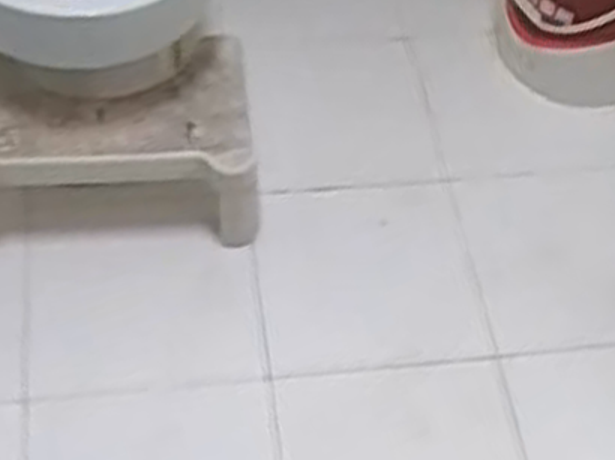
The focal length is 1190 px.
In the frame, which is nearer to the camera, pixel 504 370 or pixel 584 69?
pixel 504 370

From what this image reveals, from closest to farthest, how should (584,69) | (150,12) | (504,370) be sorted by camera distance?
1. (150,12)
2. (504,370)
3. (584,69)

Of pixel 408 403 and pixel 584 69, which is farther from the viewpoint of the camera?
pixel 584 69

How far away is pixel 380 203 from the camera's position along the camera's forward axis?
1.759 meters

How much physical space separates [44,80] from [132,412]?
44.7 centimetres

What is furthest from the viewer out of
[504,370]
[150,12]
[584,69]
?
[584,69]

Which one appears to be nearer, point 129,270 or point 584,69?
point 129,270

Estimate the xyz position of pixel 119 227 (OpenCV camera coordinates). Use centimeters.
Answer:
(-26.2, -0.5, 166.4)

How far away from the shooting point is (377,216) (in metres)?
1.749

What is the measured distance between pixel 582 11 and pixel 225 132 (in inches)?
22.64

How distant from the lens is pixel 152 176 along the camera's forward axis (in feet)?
5.246

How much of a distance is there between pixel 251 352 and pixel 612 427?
48.8 cm

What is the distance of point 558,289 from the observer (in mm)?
1749

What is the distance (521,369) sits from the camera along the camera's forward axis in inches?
63.51

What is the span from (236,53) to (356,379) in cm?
50.1

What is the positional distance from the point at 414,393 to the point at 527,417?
0.153 metres

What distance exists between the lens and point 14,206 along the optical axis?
5.257 feet

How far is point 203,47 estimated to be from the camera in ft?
5.563

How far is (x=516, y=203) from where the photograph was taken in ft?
5.869

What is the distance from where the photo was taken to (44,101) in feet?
5.192

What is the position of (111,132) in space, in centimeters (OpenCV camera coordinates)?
(-26.0, -13.0, 157.8)

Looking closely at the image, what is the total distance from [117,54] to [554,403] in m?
0.737

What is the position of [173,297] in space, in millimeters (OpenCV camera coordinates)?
(-182, 91, 1621)
